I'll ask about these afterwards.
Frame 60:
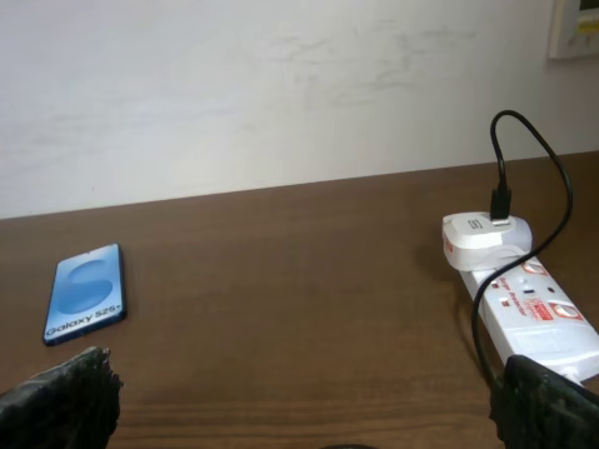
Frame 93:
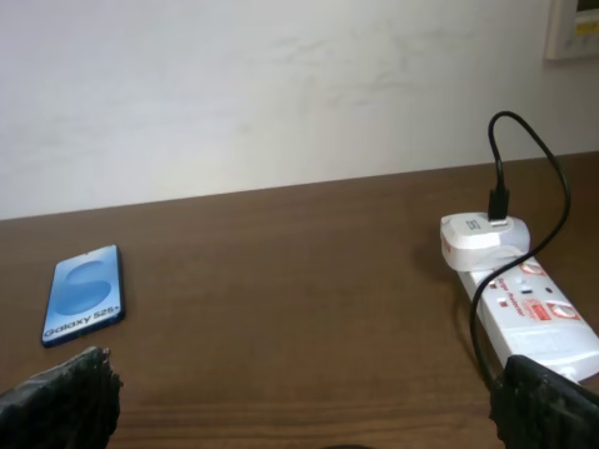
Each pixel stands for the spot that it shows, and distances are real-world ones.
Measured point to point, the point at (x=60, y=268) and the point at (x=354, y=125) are 42.3cm apart.
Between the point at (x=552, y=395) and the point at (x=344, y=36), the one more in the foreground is the point at (x=552, y=395).
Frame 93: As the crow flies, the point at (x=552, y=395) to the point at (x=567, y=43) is 58.7cm.
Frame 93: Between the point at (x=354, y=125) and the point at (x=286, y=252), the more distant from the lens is the point at (x=354, y=125).
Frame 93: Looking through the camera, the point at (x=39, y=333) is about 39.9cm away.
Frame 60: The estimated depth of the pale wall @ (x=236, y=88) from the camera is 56.2cm.
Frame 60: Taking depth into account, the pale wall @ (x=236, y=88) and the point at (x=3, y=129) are 35.6cm apart.
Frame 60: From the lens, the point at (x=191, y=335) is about 36.5cm away.
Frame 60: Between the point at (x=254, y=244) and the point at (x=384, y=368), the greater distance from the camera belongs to the point at (x=254, y=244).
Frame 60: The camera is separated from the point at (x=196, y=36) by 53.2cm.
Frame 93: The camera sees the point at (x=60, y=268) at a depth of 48.9cm.
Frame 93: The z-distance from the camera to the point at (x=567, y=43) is 50.7cm.
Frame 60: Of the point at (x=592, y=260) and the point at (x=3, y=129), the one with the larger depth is the point at (x=3, y=129).
